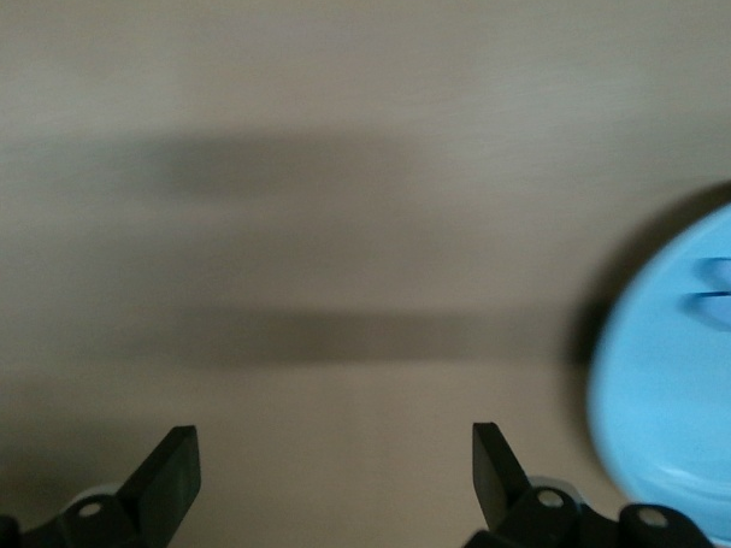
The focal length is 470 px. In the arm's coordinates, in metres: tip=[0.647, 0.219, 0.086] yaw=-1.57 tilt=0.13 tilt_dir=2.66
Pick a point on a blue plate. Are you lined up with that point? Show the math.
Blue plate: at (668, 404)
Where the gripper would land: (355, 333)
Error right in the picture ≈ 0.167 m
Error up in the picture ≈ -0.036 m
Picture right, in the arm's axes = (cos(yaw), sin(yaw)) = (cos(-1.57), sin(-1.57)) = (0.001, -1.000)
Picture up, in the arm's axes = (-sin(yaw), cos(yaw)) = (1.000, 0.001)
Move = error right * picture right + error up * picture up = 0.167 * (0.001, -1.000) + (-0.036) * (1.000, 0.001) = (-0.036, -0.167) m
Target = tip + move = (0.647, 0.219) + (-0.036, -0.167) = (0.611, 0.052) m
Length of the move = sqrt((-0.036)^2 + (-0.167)^2) = 0.171 m
Lined up (within 0.02 m)? 0.171 >= 0.02, so no
